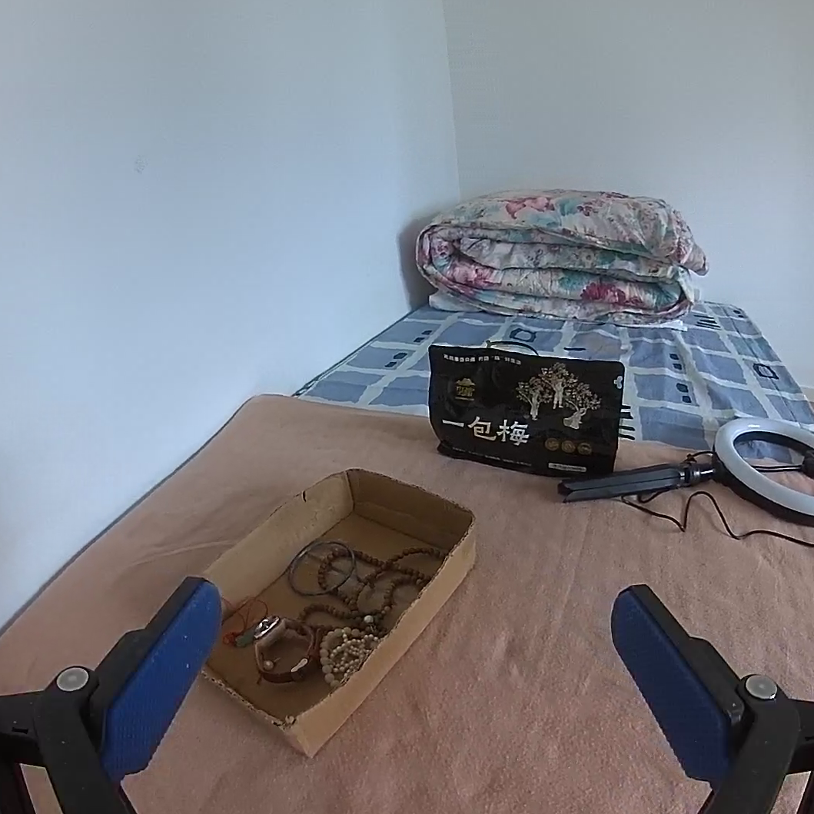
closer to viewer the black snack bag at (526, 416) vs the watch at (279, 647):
The watch
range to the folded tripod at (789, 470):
0.511 meters
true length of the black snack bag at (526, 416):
0.232 meters
